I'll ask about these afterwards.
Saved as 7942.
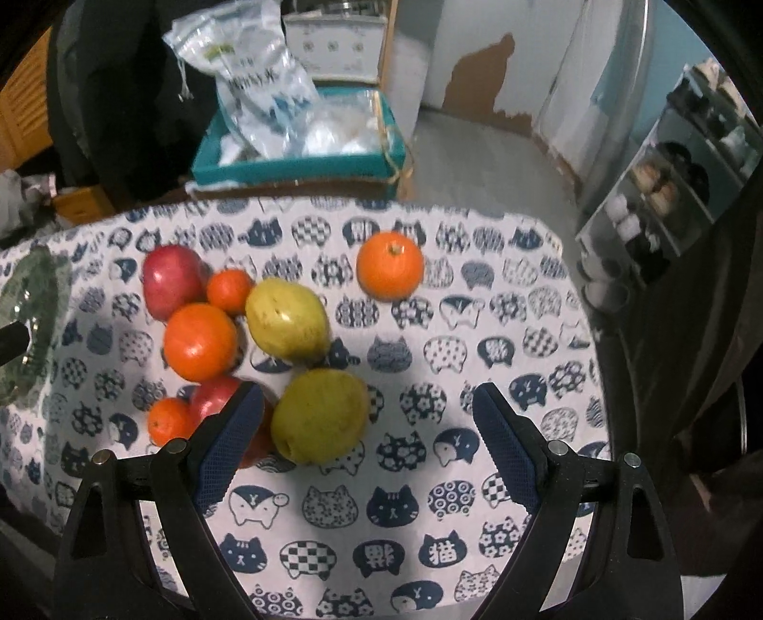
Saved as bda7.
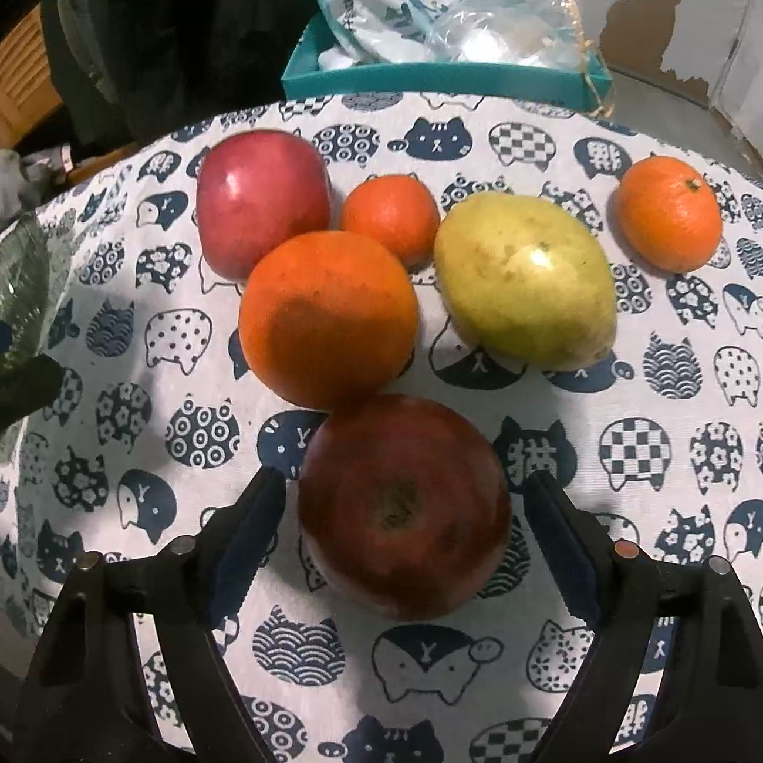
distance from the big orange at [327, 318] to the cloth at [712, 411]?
19 centimeters
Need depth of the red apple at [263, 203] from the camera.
12 centimeters
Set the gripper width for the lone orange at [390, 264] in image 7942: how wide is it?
6 centimeters
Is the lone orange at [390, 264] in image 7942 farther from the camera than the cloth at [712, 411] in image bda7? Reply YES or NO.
YES
